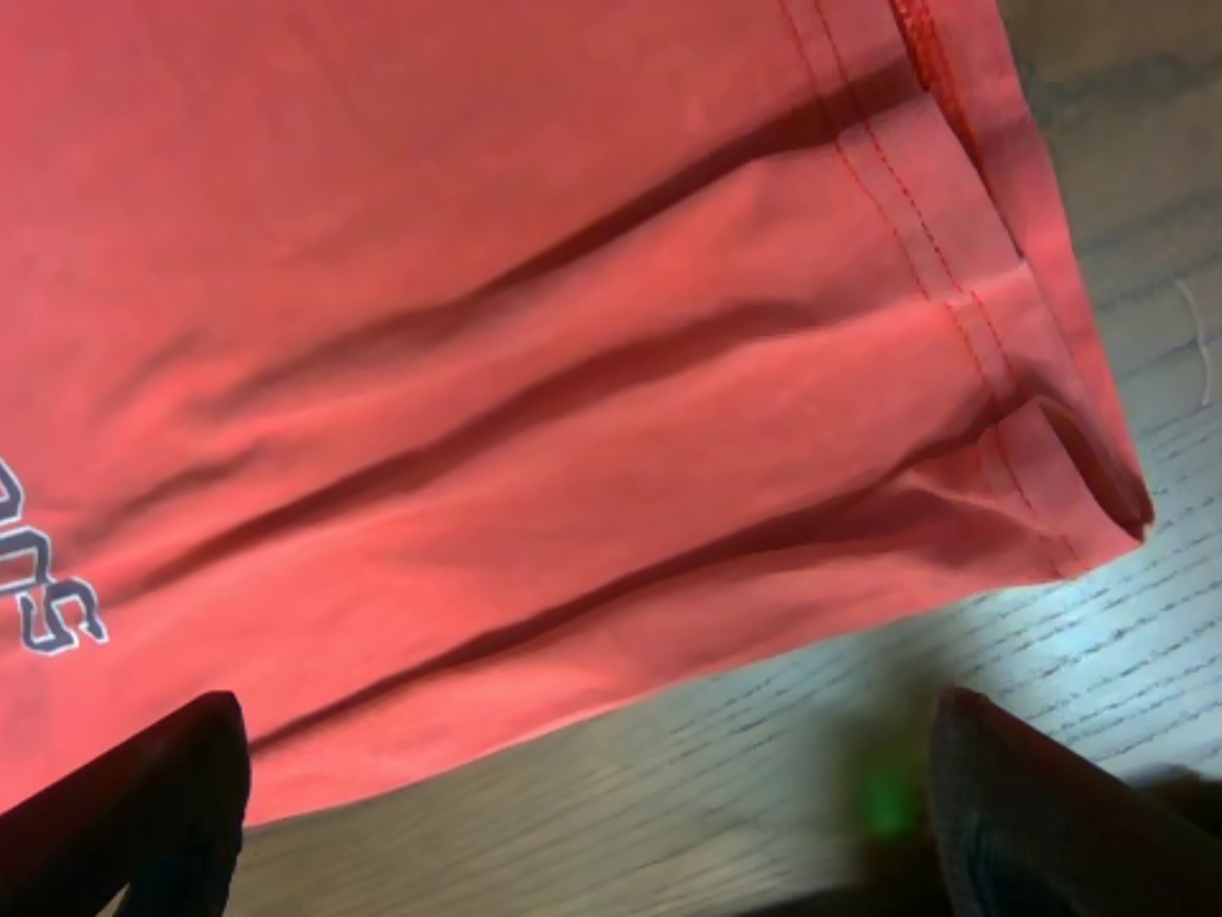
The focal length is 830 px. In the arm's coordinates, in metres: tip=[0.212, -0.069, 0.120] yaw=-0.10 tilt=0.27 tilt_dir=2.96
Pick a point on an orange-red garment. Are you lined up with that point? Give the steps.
Orange-red garment: pixel (426, 365)
Spot straight below the gripper: (720, 393)
Error right in the picture ~ -0.083 m
Error up in the picture ~ 0.000 m
Picture right, in the arm's axes = (cos(yaw), sin(yaw)) = (cos(-0.10), sin(-0.10)) = (0.995, -0.100)
Picture up, in the arm's axes = (-sin(yaw), cos(yaw)) = (0.100, 0.995)
Move = error right * picture right + error up * picture up = -0.083 * (0.995, -0.100) + 0.000 * (0.100, 0.995) = (-0.083, 0.008) m
Target = tip + move = (0.212, -0.069) + (-0.083, 0.008) = (0.129, -0.061) m
Distance to move = sqrt((-0.083)**2 + 0.008**2) = 0.083 m
Lined up (within 0.02 m)? 0.083 >= 0.02, so no
